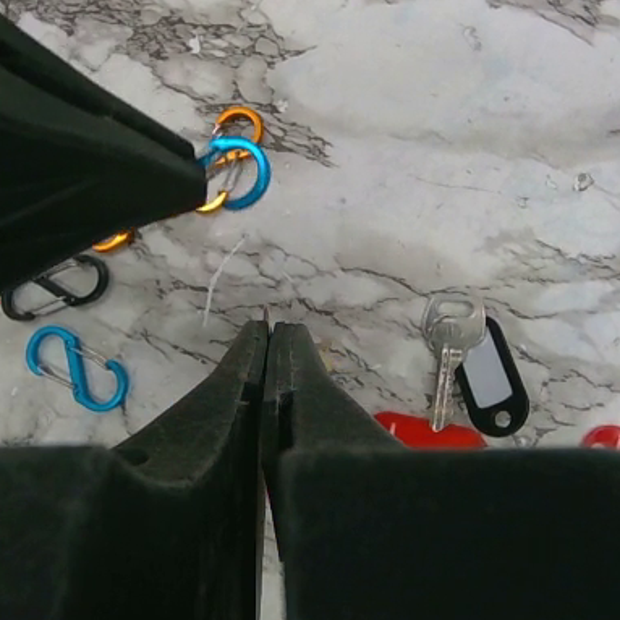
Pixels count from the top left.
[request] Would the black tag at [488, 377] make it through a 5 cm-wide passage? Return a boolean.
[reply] true
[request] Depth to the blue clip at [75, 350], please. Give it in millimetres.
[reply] around 276 mm
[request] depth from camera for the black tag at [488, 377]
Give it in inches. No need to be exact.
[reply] around 9 in
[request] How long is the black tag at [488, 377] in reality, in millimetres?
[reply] around 34 mm
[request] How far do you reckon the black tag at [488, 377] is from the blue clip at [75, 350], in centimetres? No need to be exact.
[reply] around 17 cm
